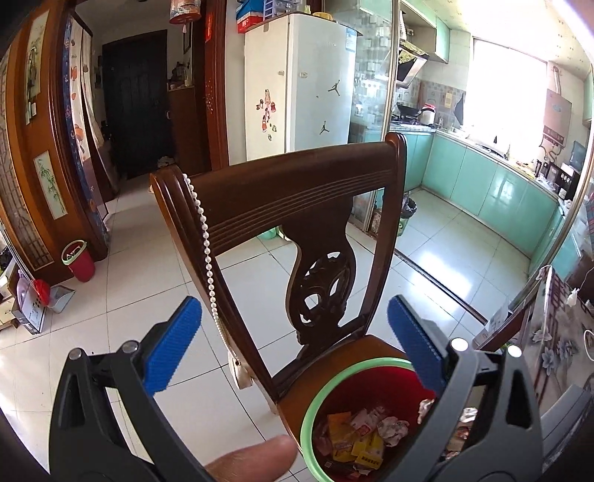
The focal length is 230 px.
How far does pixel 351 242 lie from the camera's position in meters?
1.646

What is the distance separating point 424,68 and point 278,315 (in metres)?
3.466

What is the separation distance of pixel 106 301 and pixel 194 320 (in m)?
1.566

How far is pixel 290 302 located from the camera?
1.160 ft

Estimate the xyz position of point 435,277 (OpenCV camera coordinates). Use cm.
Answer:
(97.2, 30.9, 135.7)

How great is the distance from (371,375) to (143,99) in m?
3.609

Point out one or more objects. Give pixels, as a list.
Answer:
- red bin [366, 426]

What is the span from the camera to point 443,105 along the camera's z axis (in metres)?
2.235

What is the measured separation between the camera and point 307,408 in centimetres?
41.4

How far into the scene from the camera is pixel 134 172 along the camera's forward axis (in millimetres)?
2695

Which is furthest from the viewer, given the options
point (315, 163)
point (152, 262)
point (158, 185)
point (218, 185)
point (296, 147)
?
point (152, 262)

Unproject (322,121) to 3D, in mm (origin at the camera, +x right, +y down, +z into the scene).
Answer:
(153, -644, 1207)

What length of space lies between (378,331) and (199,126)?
8.600 ft

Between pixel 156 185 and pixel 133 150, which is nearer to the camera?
pixel 156 185

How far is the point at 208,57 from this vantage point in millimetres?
1185

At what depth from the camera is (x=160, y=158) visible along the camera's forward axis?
2855mm

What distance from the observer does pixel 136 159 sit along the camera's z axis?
261.5cm
